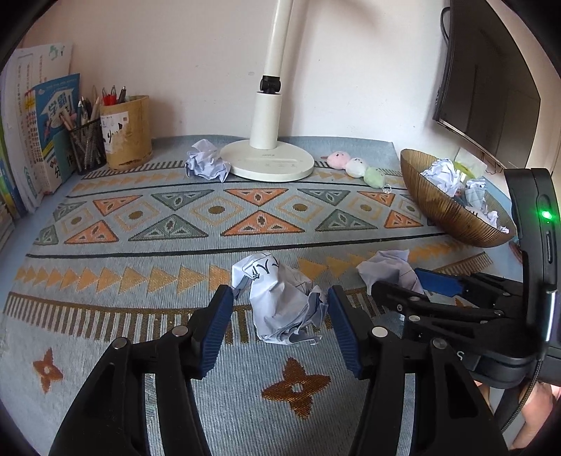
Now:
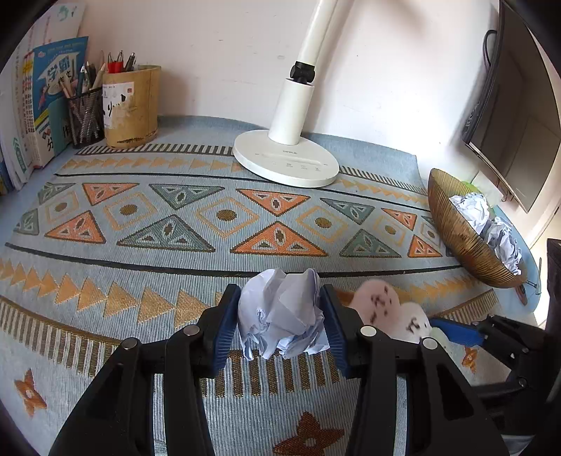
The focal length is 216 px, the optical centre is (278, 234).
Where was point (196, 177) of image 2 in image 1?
[189, 185]
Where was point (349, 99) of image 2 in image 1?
[318, 100]
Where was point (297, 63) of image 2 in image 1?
[264, 77]
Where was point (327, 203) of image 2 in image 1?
[304, 192]
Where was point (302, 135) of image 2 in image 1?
[279, 139]
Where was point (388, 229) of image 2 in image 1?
[364, 207]
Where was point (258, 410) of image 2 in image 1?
[246, 356]
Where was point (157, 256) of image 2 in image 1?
[162, 244]
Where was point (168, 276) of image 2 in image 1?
[171, 257]
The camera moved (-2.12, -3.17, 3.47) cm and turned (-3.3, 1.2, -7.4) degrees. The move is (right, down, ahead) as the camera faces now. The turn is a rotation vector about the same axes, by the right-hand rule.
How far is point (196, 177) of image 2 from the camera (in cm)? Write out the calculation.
Same point in image 1: (189, 185)
Lens distortion: too large to triangulate
Estimated depth ≈ 22.5 cm
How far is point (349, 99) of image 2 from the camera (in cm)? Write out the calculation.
Same point in image 1: (318, 100)
Lens distortion: too large to triangulate
Estimated depth ≈ 32.6 cm
